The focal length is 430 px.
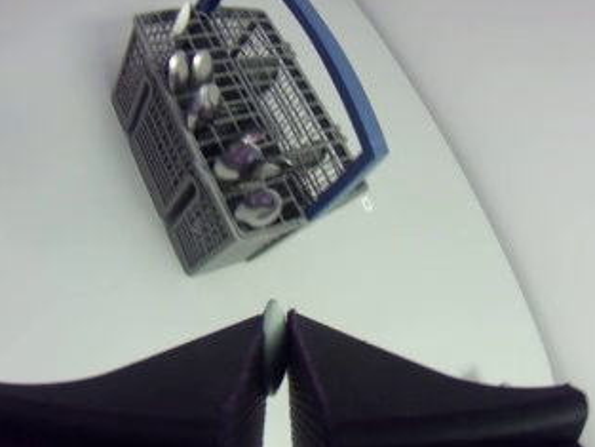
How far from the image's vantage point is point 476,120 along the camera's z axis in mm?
685

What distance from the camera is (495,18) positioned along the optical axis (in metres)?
0.592

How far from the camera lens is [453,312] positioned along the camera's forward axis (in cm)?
57.2

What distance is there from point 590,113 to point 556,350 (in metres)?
0.432

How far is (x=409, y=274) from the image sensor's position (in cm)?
55.2

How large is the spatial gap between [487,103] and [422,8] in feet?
0.675

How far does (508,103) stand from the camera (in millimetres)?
631

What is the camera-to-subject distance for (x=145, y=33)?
32.1cm

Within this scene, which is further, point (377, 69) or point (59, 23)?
point (377, 69)

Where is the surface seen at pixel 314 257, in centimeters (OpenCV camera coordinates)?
(1.9, 3.8, 48.1)

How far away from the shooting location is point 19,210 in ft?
1.074

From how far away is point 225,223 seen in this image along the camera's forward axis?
31.0 centimetres

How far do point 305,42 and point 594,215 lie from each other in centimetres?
53.4

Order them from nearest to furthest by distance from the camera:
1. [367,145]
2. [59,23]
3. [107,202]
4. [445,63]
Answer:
[367,145], [107,202], [59,23], [445,63]

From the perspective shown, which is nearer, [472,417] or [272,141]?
[472,417]

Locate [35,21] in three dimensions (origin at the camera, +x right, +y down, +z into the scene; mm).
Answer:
(-300, -230, 391)

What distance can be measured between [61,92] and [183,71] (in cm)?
17.7

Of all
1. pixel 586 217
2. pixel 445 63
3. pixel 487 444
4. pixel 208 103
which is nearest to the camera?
pixel 487 444

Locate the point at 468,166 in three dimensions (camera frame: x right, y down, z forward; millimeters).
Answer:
(304, -99, 723)

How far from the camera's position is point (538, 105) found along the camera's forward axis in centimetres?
59.3

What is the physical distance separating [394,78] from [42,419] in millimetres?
756

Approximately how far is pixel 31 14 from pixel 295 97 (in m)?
0.332

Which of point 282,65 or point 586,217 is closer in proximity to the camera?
point 282,65
